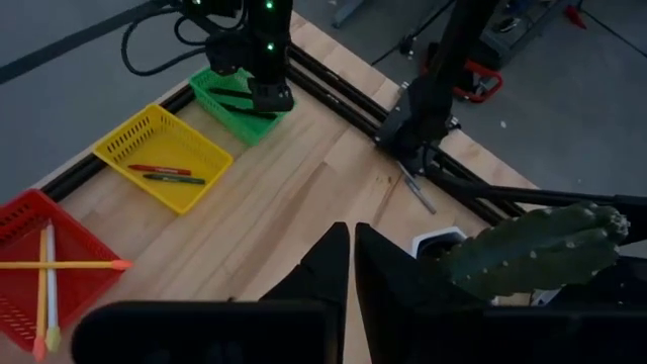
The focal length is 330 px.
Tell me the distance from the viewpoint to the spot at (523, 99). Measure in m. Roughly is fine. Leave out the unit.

2.4

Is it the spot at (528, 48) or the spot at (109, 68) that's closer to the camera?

spot at (109, 68)

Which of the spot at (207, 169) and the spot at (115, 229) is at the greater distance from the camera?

spot at (207, 169)

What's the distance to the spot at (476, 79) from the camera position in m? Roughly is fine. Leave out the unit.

2.2

